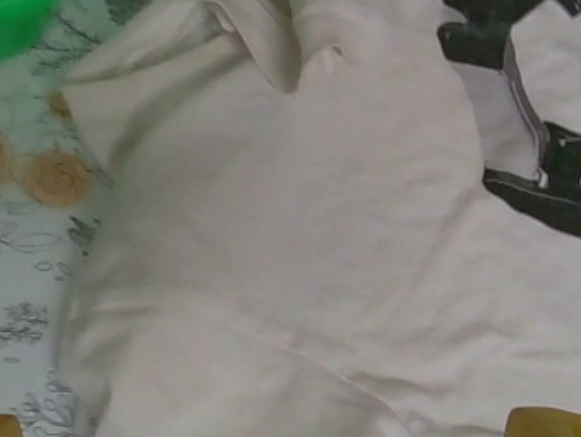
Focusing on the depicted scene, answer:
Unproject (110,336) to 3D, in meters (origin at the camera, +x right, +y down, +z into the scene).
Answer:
(-0.076, 0.049, 0.278)

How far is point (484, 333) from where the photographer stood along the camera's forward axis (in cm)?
32.4

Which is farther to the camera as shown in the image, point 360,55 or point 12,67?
point 360,55

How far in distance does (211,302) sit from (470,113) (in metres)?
0.17

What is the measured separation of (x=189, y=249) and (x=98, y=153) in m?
0.06

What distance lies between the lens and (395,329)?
12.31 inches

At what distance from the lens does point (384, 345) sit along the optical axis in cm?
30.9

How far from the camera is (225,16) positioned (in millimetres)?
326

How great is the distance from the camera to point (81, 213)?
29.1 cm

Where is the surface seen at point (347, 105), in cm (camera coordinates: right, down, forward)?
(2.8, -5.8, 34.1)

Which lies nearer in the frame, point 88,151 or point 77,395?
point 77,395

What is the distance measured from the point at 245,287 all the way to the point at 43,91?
5.13 inches

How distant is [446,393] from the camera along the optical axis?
31.0 centimetres

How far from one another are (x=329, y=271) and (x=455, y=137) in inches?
4.05

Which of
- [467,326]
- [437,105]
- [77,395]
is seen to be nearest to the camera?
[77,395]

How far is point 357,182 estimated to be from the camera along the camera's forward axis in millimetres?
330

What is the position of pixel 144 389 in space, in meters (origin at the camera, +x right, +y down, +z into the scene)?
(-0.061, 0.071, 0.276)

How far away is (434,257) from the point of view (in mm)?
328

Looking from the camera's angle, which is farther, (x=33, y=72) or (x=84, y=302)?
(x=33, y=72)

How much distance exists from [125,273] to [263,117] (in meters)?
0.10

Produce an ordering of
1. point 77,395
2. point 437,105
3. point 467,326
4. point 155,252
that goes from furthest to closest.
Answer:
point 437,105 → point 467,326 → point 155,252 → point 77,395

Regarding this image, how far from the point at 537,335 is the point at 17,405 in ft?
0.78

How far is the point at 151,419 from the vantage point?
0.897 ft
